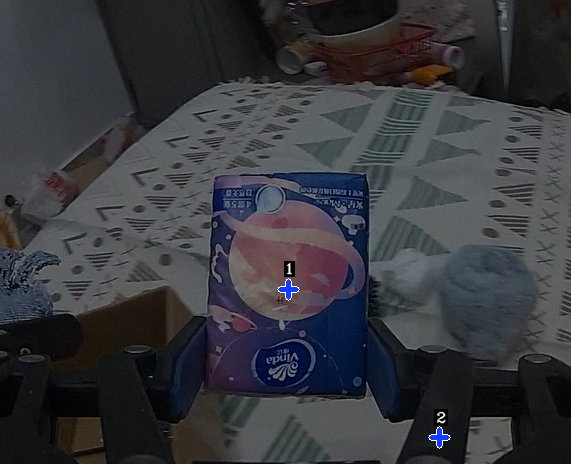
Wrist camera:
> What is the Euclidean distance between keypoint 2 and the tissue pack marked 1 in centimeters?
7.2 cm.
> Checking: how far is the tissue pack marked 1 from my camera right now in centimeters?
13.3 cm.
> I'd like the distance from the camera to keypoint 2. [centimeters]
6.5 cm.
